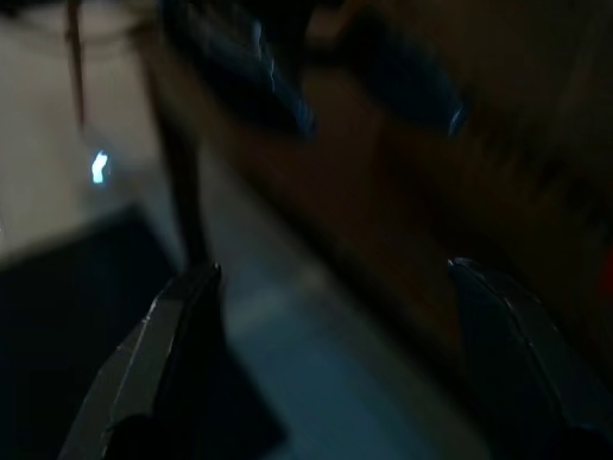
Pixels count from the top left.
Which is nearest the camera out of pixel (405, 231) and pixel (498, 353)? pixel (498, 353)
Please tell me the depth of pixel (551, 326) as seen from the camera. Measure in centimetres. 8.1
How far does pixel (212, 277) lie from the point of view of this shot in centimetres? 9.4
